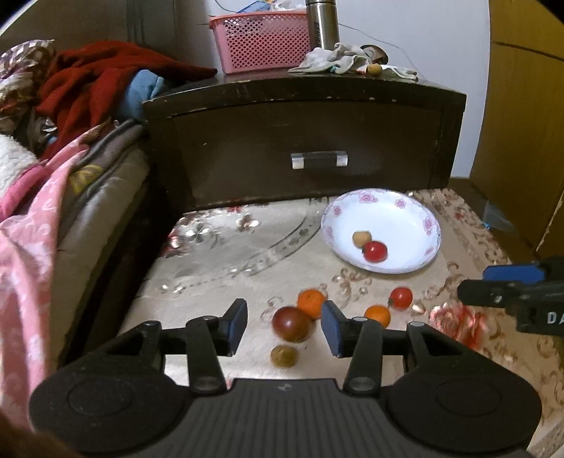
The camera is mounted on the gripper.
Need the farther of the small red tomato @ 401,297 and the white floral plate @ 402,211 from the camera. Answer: white floral plate
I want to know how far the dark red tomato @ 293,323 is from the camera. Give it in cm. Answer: 25.9
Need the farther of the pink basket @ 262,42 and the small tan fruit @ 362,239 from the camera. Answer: pink basket
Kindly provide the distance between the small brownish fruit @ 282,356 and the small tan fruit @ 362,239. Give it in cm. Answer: 19.2
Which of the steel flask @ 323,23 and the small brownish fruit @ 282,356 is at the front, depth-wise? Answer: small brownish fruit
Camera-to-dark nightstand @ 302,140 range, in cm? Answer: 38.7
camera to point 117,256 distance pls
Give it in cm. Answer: 30.7
